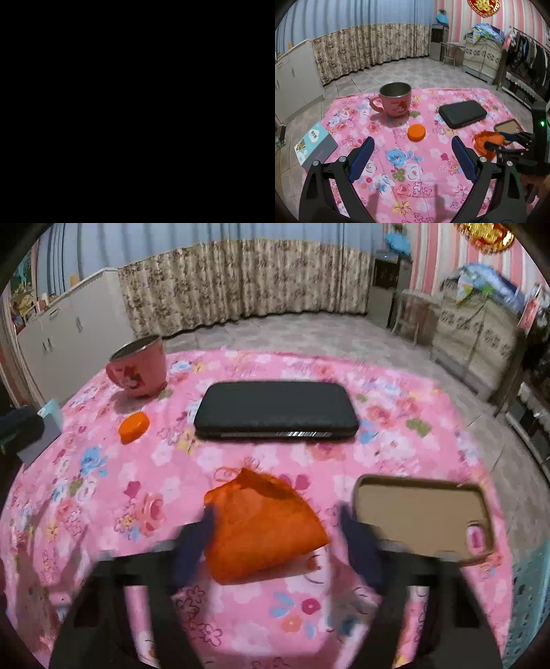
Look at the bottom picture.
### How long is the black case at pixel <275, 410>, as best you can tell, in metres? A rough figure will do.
Approximately 0.15 m.

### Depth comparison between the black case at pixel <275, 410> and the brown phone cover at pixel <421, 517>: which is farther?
That would be the black case.

